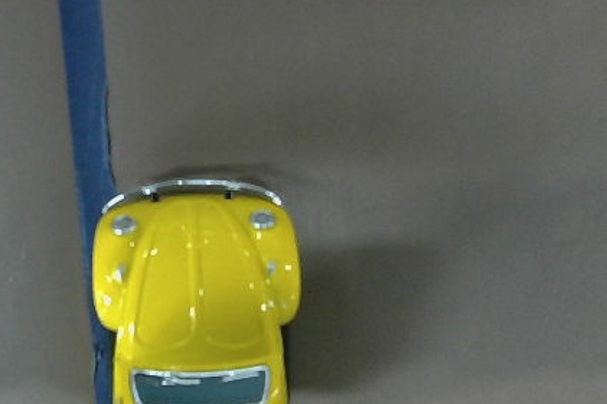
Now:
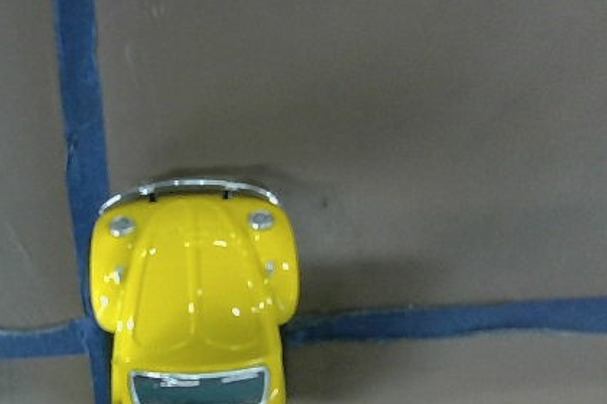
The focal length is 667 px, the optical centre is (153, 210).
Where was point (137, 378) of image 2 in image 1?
moved
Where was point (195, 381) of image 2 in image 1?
moved
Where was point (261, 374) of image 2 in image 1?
moved
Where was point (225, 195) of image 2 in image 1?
moved
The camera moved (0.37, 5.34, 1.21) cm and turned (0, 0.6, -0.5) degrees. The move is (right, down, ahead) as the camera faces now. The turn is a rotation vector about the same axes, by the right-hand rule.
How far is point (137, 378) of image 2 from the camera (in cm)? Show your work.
Match in image 1: it moved, so can't triangulate
Depth by eye ≈ 14.0 cm
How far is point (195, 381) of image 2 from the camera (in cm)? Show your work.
Match in image 1: it moved, so can't triangulate
Depth by eye ≈ 13.9 cm
